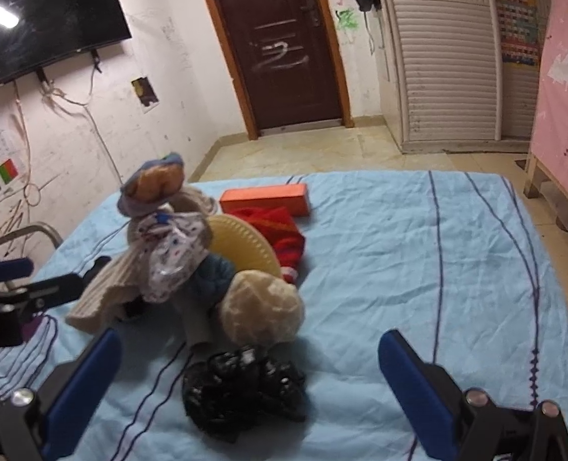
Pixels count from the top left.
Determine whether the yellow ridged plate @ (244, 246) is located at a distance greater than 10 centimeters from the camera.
yes

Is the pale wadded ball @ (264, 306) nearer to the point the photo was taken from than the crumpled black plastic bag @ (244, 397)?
no

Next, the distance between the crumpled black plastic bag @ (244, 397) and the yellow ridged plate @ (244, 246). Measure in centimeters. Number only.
9.6

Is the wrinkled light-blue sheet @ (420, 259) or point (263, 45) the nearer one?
wrinkled light-blue sheet @ (420, 259)

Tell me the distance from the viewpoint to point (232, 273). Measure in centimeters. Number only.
20.6

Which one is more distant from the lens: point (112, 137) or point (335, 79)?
point (335, 79)

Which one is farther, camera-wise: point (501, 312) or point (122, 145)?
point (122, 145)

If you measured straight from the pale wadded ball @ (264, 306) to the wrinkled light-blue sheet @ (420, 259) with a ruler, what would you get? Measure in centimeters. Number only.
13.8

